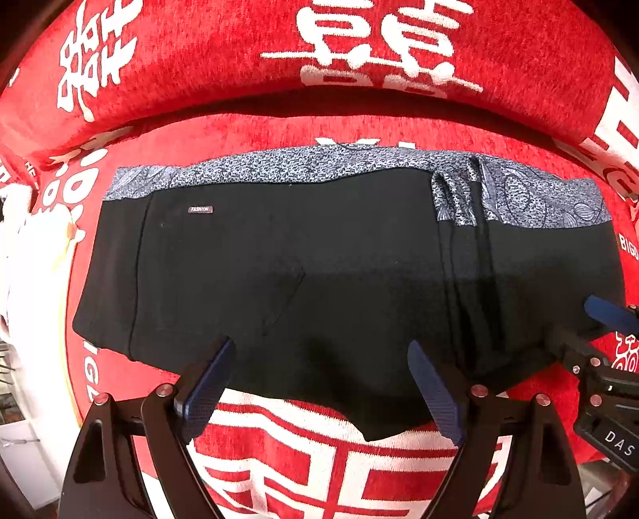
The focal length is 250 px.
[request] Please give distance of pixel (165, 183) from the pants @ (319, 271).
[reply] roughly 157 mm
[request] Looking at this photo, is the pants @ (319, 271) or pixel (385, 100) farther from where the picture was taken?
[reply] pixel (385, 100)
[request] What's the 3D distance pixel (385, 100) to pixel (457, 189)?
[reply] roughly 152 mm
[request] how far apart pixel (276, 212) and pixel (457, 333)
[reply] roughly 161 mm
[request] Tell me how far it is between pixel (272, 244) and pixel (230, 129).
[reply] roughly 159 mm
